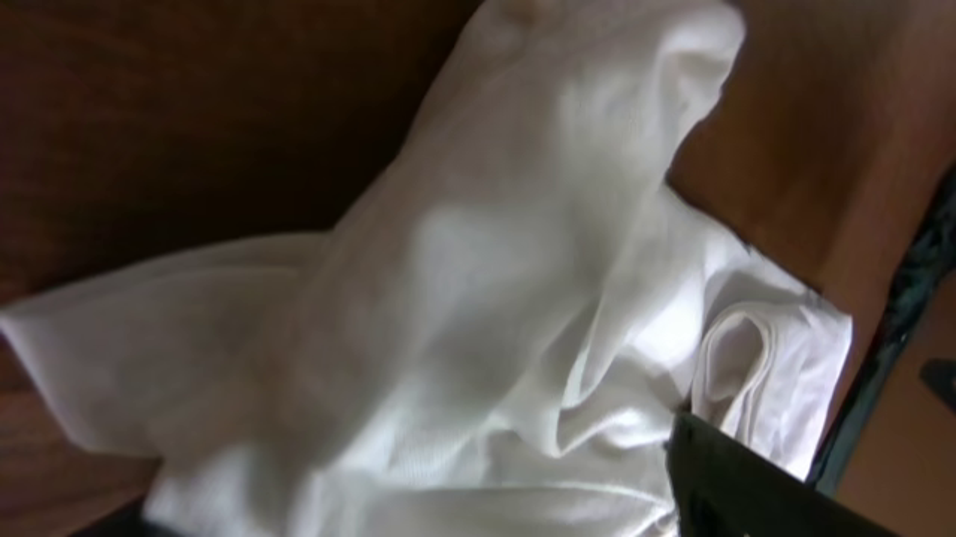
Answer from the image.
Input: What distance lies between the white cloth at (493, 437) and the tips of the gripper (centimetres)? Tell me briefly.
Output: Close to 0.9 cm.
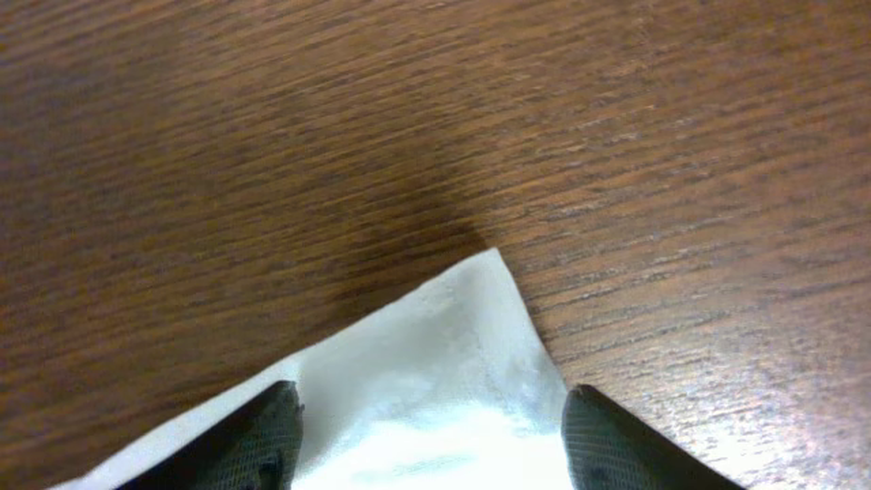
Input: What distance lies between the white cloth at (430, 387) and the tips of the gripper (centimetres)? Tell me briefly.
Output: Close to 1.0 cm.
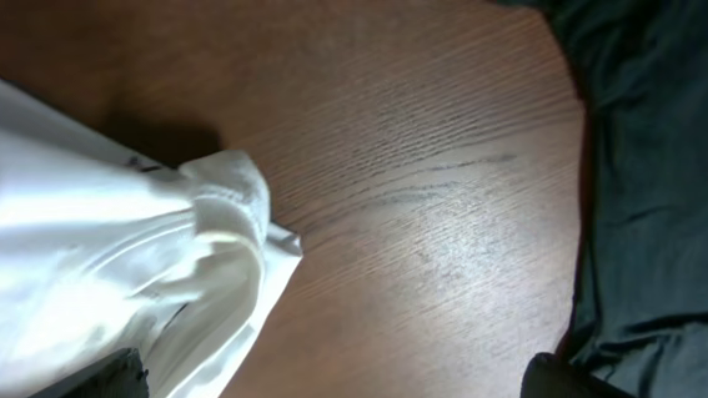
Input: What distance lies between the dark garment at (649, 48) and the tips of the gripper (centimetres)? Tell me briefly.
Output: Close to 23.1 cm.
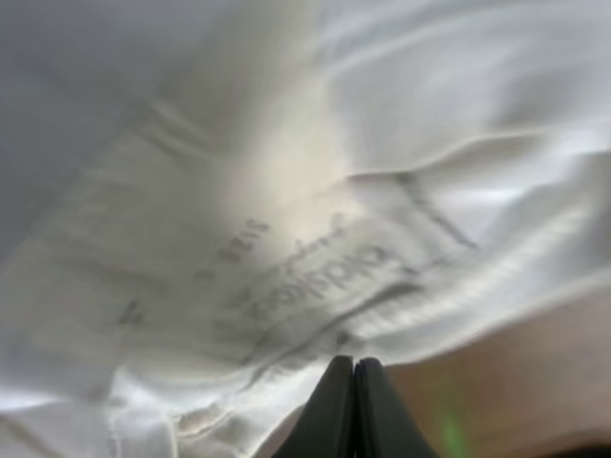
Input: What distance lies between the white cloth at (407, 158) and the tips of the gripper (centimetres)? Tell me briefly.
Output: Close to 5.6 cm.
